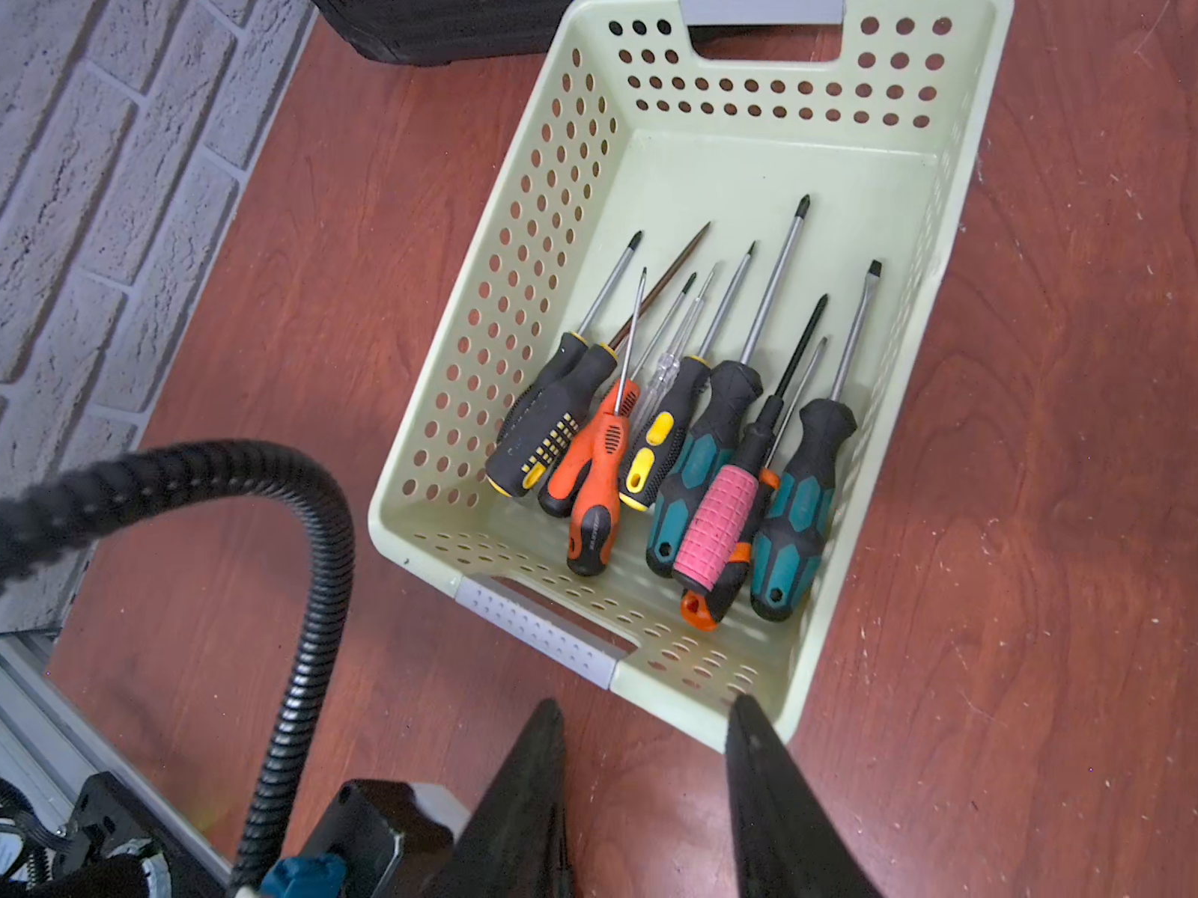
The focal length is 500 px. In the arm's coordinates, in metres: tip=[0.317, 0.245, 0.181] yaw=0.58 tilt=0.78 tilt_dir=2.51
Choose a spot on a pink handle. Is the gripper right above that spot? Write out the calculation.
Pink handle: at (710, 537)
Going straight down, the gripper lands at: (770, 642)
Gap right in the picture ≈ -0.019 m
Gap up in the picture ≈ 0.045 m
Picture right, in the arm's axes = (cos(yaw), sin(yaw)) = (cos(0.58), sin(0.58)) = (0.836, 0.548)
Picture up, in the arm's axes = (-sin(yaw), cos(yaw)) = (-0.548, 0.836)
Move = gap right * picture right + gap up * picture up = -0.019 * (0.836, 0.548) + 0.045 * (-0.548, 0.836) = (-0.041, 0.027) m
Target = tip + move = (0.317, 0.245) + (-0.041, 0.027) = (0.276, 0.272) m
Length of the move = sqrt((-0.041)^2 + 0.027^2) = 0.049 m
Lined up (within 0.02 m)? 0.049 >= 0.02, so no
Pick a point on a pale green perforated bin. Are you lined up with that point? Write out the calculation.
Pale green perforated bin: at (661, 138)
Going straight down, the gripper lands at: (770, 642)
Gap right in the picture ≈ -0.056 m
Gap up in the picture ≈ 0.290 m
Picture right, in the arm's axes = (cos(yaw), sin(yaw)) = (cos(0.58), sin(0.58)) = (0.836, 0.548)
Picture up, in the arm's axes = (-sin(yaw), cos(yaw)) = (-0.548, 0.836)
Move = gap right * picture right + gap up * picture up = -0.056 * (0.836, 0.548) + 0.290 * (-0.548, 0.836) = (-0.206, 0.212) m
Target = tip + move = (0.317, 0.245) + (-0.206, 0.212) = (0.111, 0.457) m
Length of the move = sqrt((-0.206)^2 + 0.212^2) = 0.296 m
Lined up (within 0.02 m)? 0.296 >= 0.02, so no
